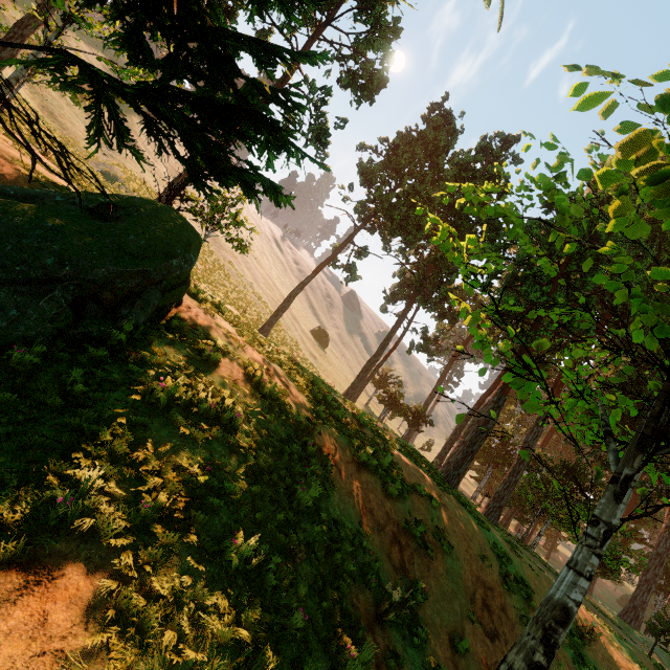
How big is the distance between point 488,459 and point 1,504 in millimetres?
46306

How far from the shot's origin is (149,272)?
6.93 metres

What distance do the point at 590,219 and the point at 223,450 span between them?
20578mm

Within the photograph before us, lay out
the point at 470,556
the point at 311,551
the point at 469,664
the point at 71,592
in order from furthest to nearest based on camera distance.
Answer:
1. the point at 470,556
2. the point at 469,664
3. the point at 311,551
4. the point at 71,592

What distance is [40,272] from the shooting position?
5.88m

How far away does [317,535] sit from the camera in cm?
692

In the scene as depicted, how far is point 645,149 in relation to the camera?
3451 mm

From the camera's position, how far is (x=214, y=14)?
4.95 meters

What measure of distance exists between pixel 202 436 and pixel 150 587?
2404 millimetres

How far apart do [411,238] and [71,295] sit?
73.5 ft

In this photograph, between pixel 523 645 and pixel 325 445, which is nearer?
pixel 523 645

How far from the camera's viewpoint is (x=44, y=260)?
5.91 metres

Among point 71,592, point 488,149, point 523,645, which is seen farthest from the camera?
point 488,149

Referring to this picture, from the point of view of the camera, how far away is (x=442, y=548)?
10.8 m

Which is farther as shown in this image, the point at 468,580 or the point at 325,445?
the point at 468,580

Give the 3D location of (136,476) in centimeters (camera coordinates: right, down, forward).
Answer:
(-286, 204, 482)

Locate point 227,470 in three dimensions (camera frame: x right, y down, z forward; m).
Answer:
(-1.84, 2.32, 5.74)

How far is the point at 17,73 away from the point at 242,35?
39.3 ft

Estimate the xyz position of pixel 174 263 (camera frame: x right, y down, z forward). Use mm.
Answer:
(-3575, -1595, 7453)

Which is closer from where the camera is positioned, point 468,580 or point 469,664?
point 469,664

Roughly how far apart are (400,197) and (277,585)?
25.4 metres

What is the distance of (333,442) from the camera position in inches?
404

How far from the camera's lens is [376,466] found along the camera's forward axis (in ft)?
36.4
